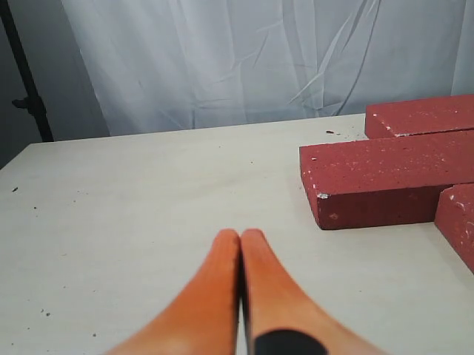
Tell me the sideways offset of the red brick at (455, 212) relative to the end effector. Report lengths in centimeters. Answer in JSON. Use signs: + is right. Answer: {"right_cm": 20.9}
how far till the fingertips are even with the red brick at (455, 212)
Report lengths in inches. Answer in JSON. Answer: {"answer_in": 8.4}
